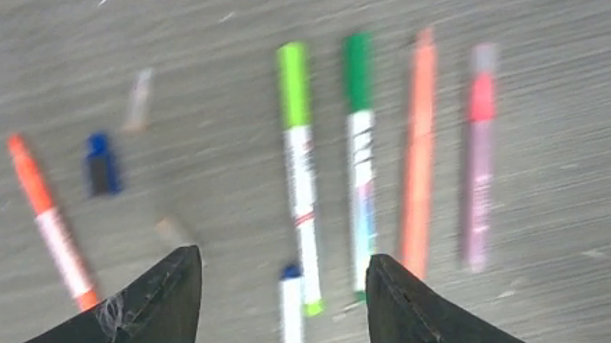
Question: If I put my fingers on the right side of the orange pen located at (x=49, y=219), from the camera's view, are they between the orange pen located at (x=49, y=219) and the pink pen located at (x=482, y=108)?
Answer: yes

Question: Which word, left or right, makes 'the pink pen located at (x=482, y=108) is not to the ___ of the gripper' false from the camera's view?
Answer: right

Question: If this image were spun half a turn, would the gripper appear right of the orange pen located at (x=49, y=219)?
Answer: no

